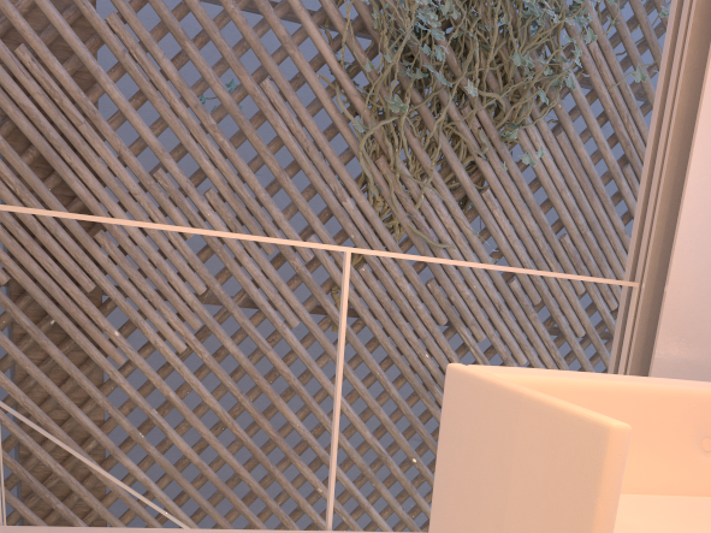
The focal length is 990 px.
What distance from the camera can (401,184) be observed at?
3.39 meters

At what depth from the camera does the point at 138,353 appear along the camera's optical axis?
10.4ft

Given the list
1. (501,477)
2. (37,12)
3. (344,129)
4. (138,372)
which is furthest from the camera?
(138,372)

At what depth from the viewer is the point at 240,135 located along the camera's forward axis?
326 centimetres

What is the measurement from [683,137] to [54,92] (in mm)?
1724

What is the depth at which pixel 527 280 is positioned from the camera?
3.58 meters

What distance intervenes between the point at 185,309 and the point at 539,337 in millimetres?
1242

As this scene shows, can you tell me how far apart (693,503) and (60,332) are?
221cm

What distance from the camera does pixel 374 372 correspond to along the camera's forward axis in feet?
11.1

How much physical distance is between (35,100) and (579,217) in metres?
1.71

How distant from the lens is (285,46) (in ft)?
10.7

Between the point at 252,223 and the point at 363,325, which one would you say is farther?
the point at 363,325

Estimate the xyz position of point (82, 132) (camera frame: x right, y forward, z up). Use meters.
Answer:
(-0.71, 3.05, 0.31)

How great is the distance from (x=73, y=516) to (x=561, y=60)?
2.08 m

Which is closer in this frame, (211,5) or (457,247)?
(457,247)

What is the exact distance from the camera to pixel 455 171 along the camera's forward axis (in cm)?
346

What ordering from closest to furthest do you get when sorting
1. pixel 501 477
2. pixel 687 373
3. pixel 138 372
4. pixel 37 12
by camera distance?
pixel 501 477 < pixel 687 373 < pixel 37 12 < pixel 138 372

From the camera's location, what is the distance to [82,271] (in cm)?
305

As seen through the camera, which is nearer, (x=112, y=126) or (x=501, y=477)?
(x=501, y=477)

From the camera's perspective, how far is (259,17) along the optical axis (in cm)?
470

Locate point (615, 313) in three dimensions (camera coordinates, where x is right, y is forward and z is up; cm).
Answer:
(94, 380, -15)

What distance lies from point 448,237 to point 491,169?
0.25m

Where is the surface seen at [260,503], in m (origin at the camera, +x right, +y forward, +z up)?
(-0.47, 4.75, -1.06)
